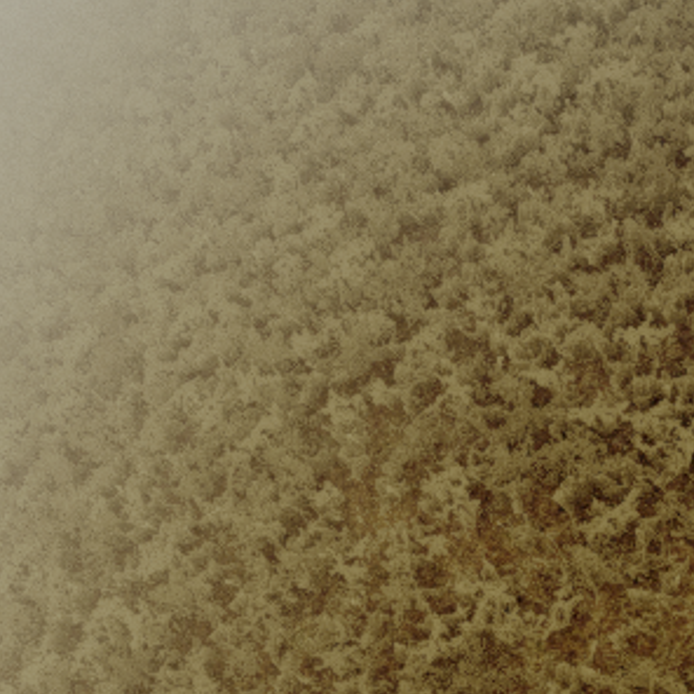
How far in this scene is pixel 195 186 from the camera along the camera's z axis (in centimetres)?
1297

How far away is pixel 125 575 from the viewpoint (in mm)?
9077

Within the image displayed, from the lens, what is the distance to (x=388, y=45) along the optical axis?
1321 cm

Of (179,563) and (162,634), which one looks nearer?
(162,634)

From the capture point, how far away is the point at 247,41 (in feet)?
49.9

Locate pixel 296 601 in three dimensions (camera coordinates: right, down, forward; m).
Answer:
(-0.57, 2.84, 8.08)

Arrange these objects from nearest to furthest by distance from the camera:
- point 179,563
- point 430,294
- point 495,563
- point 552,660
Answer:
point 552,660, point 495,563, point 179,563, point 430,294

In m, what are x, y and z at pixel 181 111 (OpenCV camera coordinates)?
(-3.31, -4.48, 14.96)

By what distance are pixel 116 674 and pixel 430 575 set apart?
3.71 m

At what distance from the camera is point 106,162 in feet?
48.7

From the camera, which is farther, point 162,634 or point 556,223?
point 556,223

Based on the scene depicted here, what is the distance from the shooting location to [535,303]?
876 cm

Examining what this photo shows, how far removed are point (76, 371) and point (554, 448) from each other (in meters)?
7.94

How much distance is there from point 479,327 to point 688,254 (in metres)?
2.03

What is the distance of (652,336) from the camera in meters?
8.29

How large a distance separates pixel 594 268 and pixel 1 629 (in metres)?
8.56

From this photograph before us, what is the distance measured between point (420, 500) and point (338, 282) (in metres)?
3.22

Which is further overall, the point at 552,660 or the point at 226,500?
the point at 226,500

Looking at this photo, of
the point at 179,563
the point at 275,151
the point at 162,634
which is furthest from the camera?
the point at 275,151

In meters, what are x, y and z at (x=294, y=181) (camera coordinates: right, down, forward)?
(-0.92, -2.46, 12.03)

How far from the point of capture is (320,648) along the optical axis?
291 inches

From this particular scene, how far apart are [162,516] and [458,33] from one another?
314 inches

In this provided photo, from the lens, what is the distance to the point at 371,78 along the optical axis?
13076 millimetres
